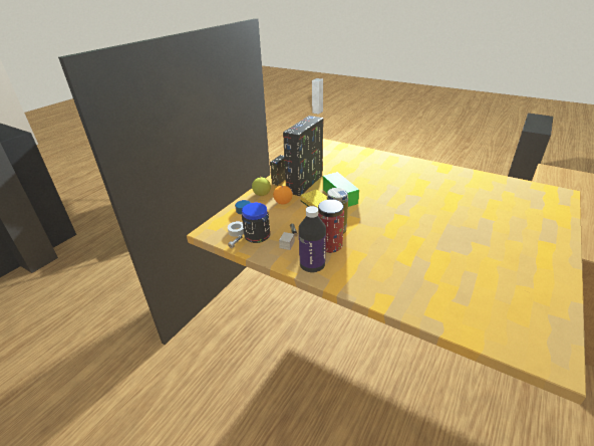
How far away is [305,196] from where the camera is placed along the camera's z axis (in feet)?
4.086

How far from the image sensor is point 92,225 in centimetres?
245.5

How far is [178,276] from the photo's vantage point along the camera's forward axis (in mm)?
1615

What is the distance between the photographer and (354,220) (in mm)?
1167

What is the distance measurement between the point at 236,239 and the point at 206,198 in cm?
60.8

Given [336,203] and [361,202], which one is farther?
[361,202]

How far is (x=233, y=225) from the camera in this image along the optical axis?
113.8 centimetres

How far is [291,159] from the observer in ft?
4.034

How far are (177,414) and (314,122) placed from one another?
3.870 feet

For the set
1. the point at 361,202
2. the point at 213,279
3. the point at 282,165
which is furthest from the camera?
the point at 213,279

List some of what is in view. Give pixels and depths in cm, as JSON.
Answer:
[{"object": "jar", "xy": [256, 222], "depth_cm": 103.9}, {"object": "bottle", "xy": [312, 241], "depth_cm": 91.9}, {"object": "box", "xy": [303, 154], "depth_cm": 123.1}]

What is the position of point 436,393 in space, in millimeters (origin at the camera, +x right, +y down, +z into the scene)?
(540, 655, 1446)

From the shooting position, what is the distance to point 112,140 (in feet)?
3.859

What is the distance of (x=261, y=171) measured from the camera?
193.4 centimetres

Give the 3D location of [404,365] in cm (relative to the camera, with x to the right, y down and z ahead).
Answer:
(44.6, 58.6, 155.0)

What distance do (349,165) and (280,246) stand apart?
0.576 metres

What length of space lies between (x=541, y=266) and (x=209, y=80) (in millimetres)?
1276

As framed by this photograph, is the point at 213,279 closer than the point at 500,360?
No
